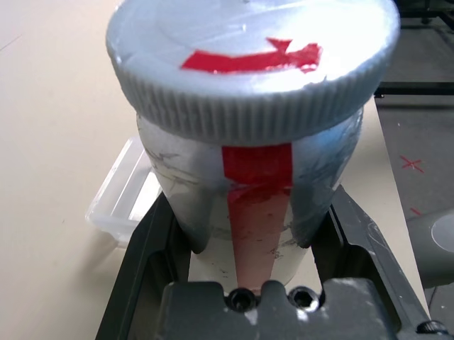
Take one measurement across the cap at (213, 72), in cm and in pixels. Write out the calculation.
True size ≈ 4.8 cm
Endpoints: (115, 72), (383, 72)
Size in pixels = 383 − 115 = 268 px
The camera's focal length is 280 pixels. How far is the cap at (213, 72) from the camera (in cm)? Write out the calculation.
Depth = focal length × true size / size in pixels = 280 × 4.8 / 268 = 5.0 cm
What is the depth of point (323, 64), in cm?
4.6
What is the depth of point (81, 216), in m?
0.269
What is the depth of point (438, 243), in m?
0.318
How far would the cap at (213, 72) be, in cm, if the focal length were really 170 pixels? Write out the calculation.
Depth = focal length × true size / size in pixels = 170 × 4.8 / 268 = 3.0 cm
